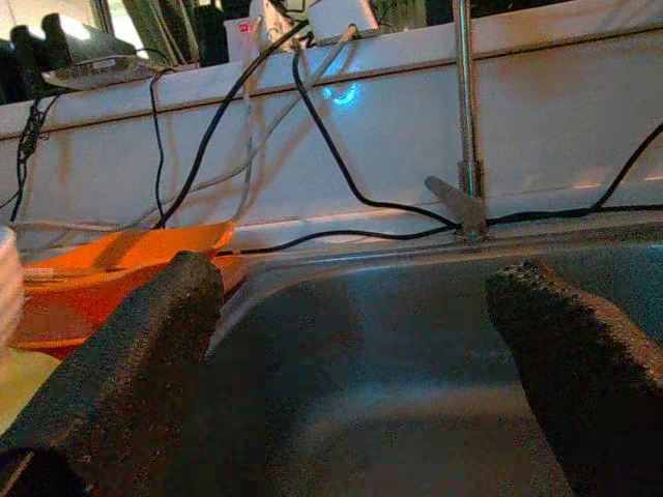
**Report the depth value at point (608, 228). [cm] Digits only.**
42.1

**At what distance from the camera does point (628, 334) appear? [cm] Digits only.**
6.6

**Camera-to-point (514, 227) range? [cm] Digits only.**
47.5

**How far does point (593, 400) lie from the point of view of this shot? [cm] Digits only.**
6.9

**Who is nearer to the camera, point (444, 28) or point (526, 331)?**
point (526, 331)

**depth from camera for point (522, 295)
[cm] Digits only.**
8.9

